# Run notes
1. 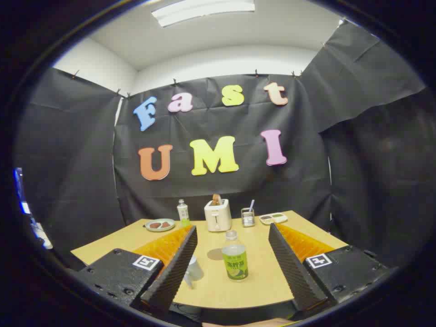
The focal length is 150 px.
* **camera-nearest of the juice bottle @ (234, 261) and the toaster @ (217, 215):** The juice bottle.
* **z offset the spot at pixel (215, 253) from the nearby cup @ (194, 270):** 6.7 inches.
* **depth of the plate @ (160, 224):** 31.0 inches.
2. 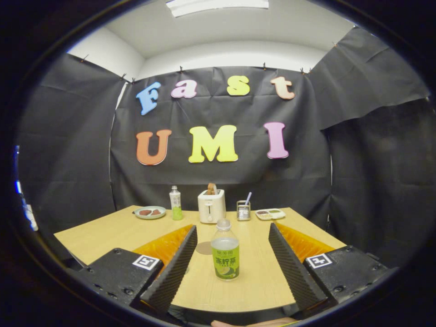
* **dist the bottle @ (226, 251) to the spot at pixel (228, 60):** 65.3 inches.
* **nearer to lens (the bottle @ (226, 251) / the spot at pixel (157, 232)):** The bottle @ (226, 251).
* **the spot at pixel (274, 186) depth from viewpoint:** 37.4 inches.
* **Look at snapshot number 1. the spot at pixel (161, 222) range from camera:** 33.3 inches.
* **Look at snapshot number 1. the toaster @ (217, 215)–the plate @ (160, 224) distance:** 15.8 inches.
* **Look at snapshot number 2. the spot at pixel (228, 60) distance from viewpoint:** 44.3 inches.
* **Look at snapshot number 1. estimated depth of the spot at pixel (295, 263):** 2.4 inches.
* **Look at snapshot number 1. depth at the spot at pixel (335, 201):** 32.7 inches.
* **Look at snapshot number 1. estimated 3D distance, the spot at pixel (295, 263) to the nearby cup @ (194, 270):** 14.7 inches.
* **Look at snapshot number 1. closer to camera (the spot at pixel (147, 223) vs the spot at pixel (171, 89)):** The spot at pixel (147, 223).
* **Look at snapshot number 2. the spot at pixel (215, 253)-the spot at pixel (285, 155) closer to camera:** The spot at pixel (215, 253).
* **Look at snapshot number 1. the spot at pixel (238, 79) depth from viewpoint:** 44.4 inches.
